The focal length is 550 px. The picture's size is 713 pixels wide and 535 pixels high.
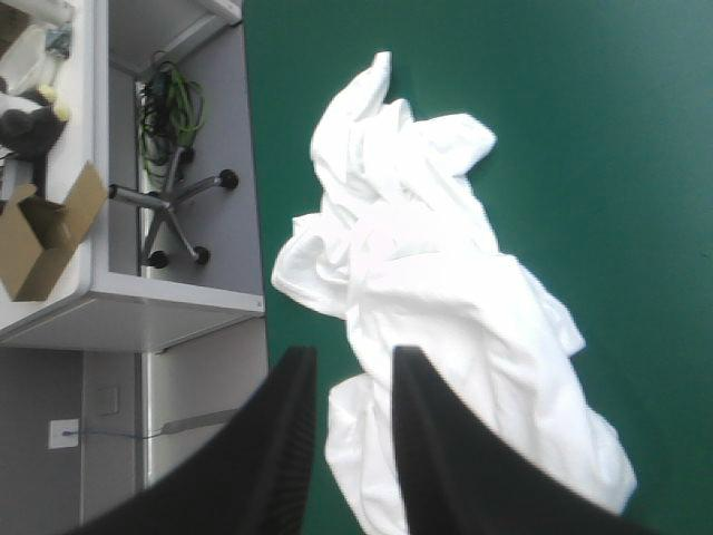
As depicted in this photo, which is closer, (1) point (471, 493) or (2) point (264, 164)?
(1) point (471, 493)

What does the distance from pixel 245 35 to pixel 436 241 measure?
1.277 feet

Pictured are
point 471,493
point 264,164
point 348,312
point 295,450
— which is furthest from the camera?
point 264,164

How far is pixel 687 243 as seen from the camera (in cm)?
32.2

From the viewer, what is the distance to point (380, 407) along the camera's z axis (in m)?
0.39

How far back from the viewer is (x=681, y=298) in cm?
31.8

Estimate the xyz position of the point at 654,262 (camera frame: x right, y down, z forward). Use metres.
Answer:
(0.179, 0.013, 0.330)

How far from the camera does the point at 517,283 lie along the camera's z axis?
347 mm

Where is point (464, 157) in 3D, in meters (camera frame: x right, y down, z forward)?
(0.084, -0.062, 0.415)

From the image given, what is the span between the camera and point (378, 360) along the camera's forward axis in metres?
0.40

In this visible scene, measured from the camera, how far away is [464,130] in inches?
16.58

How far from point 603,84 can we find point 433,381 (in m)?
0.34

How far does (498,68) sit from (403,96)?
85mm

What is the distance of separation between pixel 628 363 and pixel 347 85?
33.6 cm

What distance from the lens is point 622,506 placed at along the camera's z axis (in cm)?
30.1

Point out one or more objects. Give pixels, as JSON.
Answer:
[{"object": "white socket plate", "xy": [66, 429]}, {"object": "small open carton", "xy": [45, 240]}, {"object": "white desk", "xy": [89, 295]}]

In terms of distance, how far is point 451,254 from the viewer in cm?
37.9

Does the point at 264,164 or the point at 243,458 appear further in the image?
the point at 264,164
